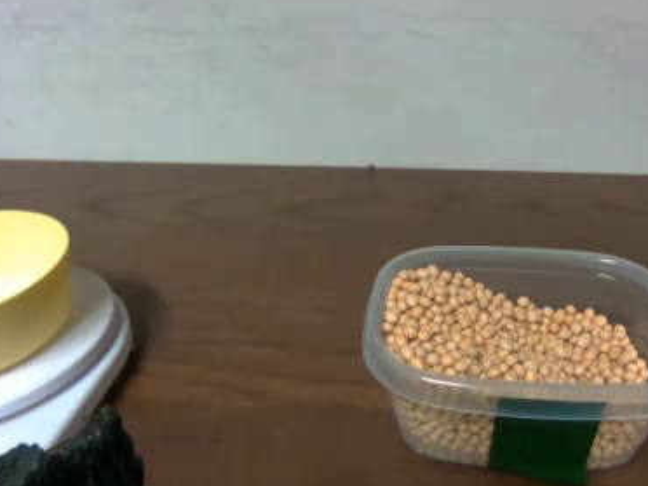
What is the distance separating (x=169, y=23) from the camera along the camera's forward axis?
0.582 meters

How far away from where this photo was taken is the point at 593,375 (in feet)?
0.890

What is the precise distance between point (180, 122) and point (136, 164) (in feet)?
0.243

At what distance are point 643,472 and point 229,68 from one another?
510 mm

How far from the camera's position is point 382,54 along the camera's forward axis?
1.839 ft

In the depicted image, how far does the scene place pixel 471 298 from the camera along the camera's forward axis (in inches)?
11.86

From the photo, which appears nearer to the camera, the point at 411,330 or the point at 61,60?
the point at 411,330

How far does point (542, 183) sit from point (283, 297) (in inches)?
12.23

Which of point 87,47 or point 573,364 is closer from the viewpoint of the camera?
point 573,364

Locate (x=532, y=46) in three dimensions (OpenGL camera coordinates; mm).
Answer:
(203, 192, -531)

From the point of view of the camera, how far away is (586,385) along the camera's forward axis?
8.89 inches

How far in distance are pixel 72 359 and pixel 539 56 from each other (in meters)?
0.475

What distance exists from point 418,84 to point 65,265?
1.242ft

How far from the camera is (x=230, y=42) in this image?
1.906 ft

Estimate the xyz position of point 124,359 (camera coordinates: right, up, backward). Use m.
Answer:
(-0.118, -0.070, -0.356)

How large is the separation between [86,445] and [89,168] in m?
0.615

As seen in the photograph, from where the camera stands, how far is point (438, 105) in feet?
1.888

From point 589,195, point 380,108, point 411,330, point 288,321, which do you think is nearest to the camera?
point 411,330

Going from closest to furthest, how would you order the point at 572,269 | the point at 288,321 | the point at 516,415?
the point at 516,415 < the point at 572,269 < the point at 288,321

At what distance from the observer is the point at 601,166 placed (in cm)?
57.7

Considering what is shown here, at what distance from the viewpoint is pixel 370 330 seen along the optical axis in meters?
0.267

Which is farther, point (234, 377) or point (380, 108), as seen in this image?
point (380, 108)

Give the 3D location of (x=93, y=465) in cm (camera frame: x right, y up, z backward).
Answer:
(-3.5, -3.4, -9.1)
